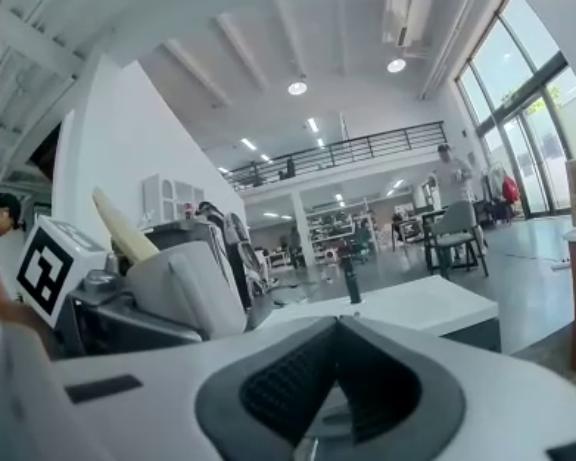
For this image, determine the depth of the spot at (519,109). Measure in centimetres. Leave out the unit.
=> 253.4
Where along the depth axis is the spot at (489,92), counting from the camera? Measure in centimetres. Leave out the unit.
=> 317.0
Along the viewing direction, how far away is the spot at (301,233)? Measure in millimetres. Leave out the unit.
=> 6302
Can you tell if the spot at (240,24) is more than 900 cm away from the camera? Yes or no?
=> No
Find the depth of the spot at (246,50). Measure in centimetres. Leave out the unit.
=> 482.9
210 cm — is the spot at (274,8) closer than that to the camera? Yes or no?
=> No
